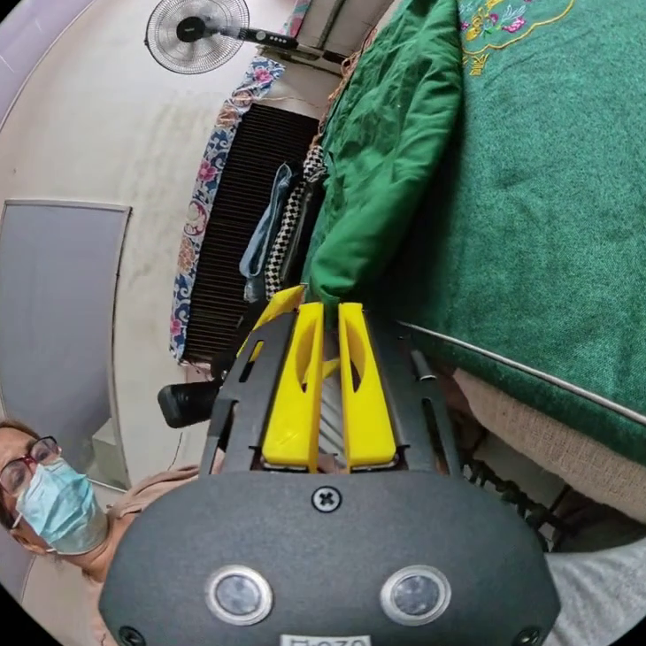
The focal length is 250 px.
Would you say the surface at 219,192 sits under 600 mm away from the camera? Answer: No.
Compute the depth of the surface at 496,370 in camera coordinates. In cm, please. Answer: 19.5
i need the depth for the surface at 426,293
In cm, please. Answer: 28.6
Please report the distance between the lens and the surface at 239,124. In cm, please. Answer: 116.7
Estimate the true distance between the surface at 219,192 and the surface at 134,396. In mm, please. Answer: 1504
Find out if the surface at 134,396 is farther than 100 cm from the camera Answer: Yes.
